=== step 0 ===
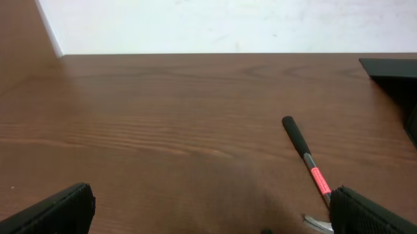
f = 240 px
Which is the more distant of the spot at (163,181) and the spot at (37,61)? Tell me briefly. The spot at (37,61) is more distant.
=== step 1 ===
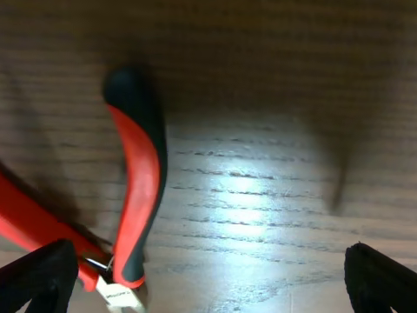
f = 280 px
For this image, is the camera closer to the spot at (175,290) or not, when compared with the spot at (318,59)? No
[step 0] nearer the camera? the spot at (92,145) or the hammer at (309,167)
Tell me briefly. The hammer at (309,167), I think.
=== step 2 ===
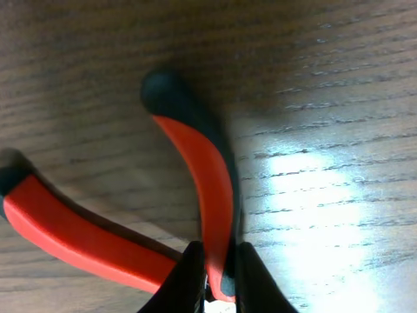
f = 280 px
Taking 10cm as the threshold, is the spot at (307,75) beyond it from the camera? No
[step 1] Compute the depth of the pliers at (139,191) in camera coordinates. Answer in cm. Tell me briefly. Its depth is about 8.8cm.
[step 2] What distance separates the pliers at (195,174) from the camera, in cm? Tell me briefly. 8.5cm or so.
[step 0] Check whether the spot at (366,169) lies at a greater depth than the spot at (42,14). No
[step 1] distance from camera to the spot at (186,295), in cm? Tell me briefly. The depth is 12.8cm.
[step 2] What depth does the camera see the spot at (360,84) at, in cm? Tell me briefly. About 7.2cm.
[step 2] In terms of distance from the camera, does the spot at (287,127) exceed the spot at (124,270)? No
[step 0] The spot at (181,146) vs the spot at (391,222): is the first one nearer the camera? No
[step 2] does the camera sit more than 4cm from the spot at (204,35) Yes
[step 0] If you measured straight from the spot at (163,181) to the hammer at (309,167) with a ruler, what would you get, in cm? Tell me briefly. Around 18.1cm, point to point.
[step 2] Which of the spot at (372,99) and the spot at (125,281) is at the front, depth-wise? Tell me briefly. It's the spot at (372,99).
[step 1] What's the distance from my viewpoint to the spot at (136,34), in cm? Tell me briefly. Estimated at 7.7cm.
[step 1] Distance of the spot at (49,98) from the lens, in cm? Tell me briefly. 8.5cm, roughly.
